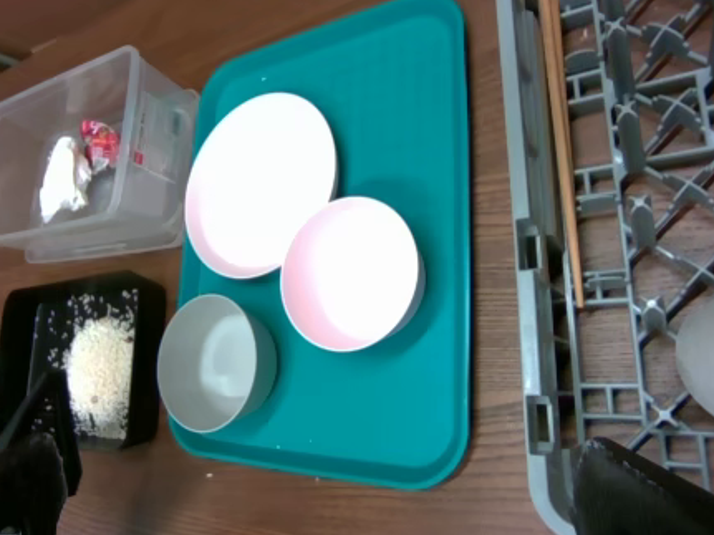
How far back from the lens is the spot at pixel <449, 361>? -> Around 16.0 inches
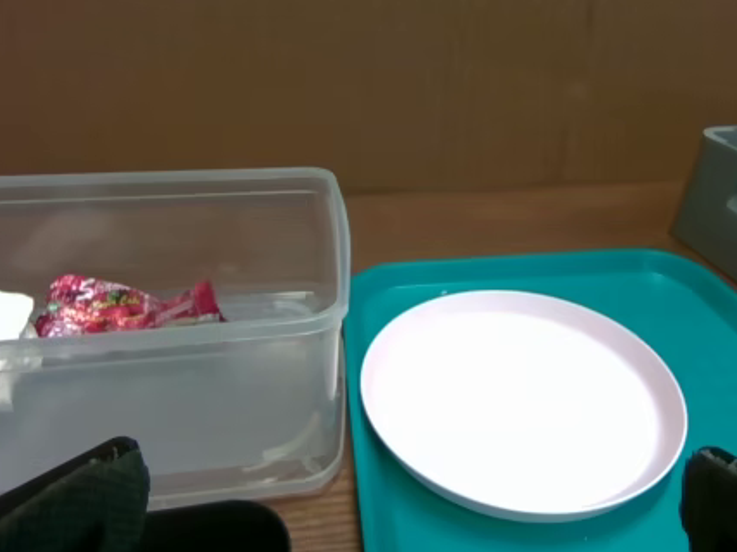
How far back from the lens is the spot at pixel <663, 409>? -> Around 12.2 inches
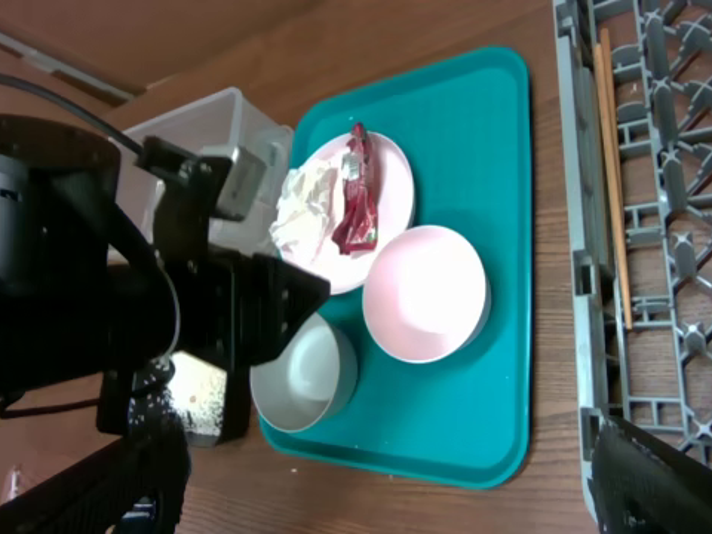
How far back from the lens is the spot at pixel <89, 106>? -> Around 41.8 inches
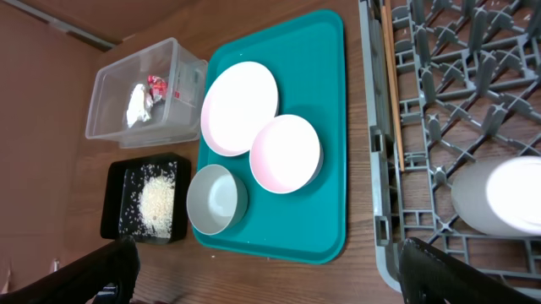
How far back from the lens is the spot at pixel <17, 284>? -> Around 30.3 inches
